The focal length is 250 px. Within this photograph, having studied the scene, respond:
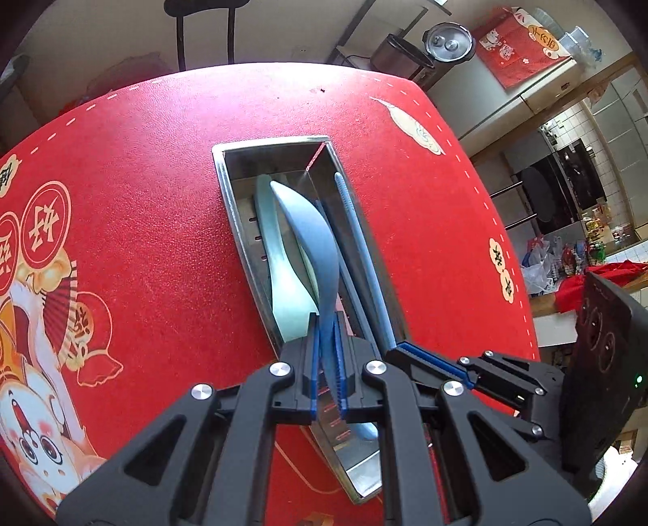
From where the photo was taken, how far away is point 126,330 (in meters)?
0.129

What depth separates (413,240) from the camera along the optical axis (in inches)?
10.21

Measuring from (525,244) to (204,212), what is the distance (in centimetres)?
312.5

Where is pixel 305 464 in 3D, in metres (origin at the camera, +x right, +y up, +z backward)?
(-0.015, -0.166, -0.152)

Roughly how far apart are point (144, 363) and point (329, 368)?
13.0 cm

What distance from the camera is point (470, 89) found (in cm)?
109.8

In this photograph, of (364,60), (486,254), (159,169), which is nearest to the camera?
(159,169)

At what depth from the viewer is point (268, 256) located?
0.183m

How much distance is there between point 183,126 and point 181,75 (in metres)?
0.093

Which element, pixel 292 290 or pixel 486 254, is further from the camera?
pixel 486 254

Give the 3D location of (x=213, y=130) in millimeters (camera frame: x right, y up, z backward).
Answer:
(-103, 121, -195)

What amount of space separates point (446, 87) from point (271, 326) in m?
1.822

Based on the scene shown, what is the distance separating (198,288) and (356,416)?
0.140 metres

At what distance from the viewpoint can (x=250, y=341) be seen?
0.546 feet

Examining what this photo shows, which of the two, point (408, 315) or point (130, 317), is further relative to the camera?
point (408, 315)

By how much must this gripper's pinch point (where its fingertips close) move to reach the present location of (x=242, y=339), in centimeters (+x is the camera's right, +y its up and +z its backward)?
(-5.7, -2.1, -3.4)

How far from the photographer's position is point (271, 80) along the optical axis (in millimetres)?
240

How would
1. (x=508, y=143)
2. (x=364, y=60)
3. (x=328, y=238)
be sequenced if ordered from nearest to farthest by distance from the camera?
(x=328, y=238)
(x=364, y=60)
(x=508, y=143)

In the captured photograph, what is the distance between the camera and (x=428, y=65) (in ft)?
2.583

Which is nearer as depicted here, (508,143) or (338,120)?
(338,120)

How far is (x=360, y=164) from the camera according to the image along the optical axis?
0.256 metres

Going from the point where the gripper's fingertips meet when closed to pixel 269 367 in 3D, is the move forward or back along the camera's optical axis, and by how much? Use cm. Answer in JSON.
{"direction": "back", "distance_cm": 5.1}

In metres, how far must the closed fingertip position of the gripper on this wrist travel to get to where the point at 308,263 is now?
0.067

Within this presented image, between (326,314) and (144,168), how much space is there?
0.190m

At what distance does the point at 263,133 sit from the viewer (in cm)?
21.6

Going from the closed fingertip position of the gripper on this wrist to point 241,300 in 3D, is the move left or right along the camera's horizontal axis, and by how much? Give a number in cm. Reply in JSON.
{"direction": "left", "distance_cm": 5.9}

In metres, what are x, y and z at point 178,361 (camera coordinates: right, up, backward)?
(-0.100, -0.070, -0.141)
